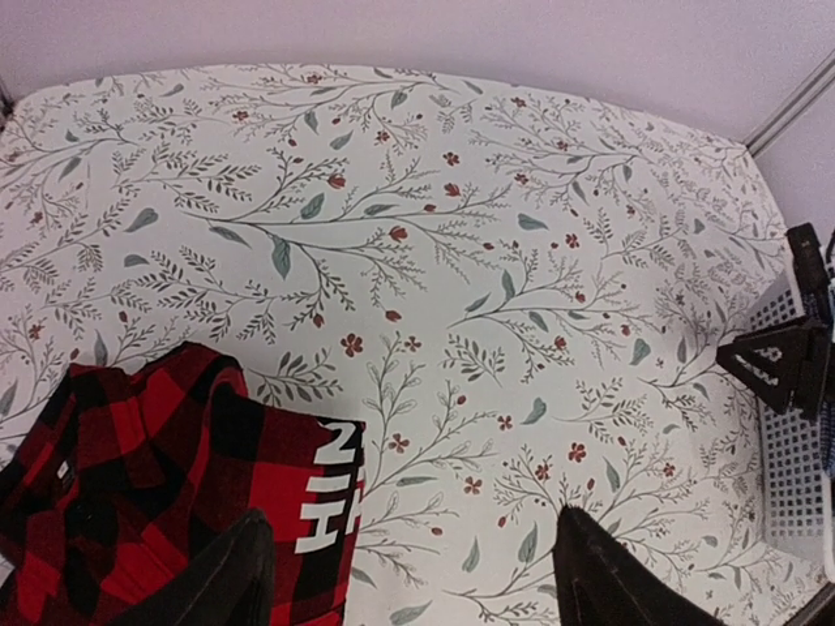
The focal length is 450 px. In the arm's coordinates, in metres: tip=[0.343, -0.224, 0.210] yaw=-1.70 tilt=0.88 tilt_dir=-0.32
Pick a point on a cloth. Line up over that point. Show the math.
Cloth: at (135, 468)
Spot straight below the gripper: (352, 507)
Gap right in the image ≈ -0.130 m
Gap up in the image ≈ 0.008 m
Image right, in the arm's axes = (cos(yaw), sin(yaw)) = (cos(-1.70), sin(-1.70)) = (-0.129, -0.992)
Image up, in the arm's axes = (-sin(yaw), cos(yaw)) = (0.992, -0.129)
Move = gap right × image right + gap up × image up = -0.130 × (-0.129, -0.992) + 0.008 × (0.992, -0.129) = (0.025, 0.128) m
Goal = tip + move = (0.343, -0.224) + (0.025, 0.128) = (0.368, -0.096) m
Length of the move = √(0.025² + 0.128²) = 0.130 m
Lined up before the move (within 0.02 m)? 0.130 ≥ 0.02, so no
